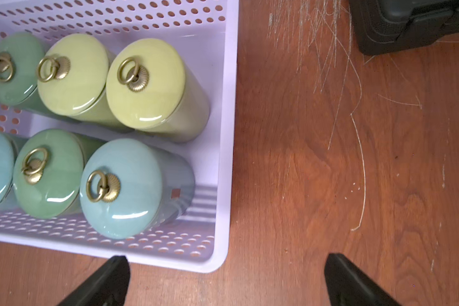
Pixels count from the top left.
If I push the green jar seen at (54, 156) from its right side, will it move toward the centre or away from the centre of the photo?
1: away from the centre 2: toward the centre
1
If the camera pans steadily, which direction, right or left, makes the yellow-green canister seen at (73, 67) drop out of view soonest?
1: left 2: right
2
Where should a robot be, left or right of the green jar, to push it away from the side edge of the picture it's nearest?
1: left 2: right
1
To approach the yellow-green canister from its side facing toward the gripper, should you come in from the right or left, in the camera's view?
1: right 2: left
1
